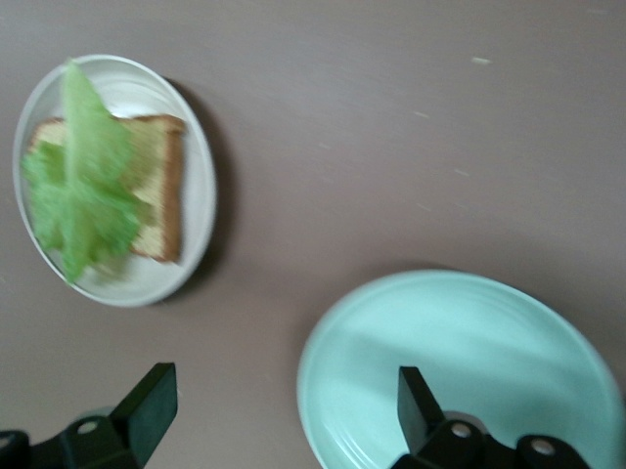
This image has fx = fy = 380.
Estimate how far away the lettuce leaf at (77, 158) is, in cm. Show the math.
Physical size ≈ 15.3 cm
Edges: (63, 75), (96, 263)
Size in pixels = √((96 − 63)² + (263 − 75)²) = 191 px
Distance = focal length × physical size / size in pixels = 380 × 15.3 / 191 = 30.4 cm
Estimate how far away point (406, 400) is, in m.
0.132
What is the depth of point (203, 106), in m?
0.295
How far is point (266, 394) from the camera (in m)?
0.316
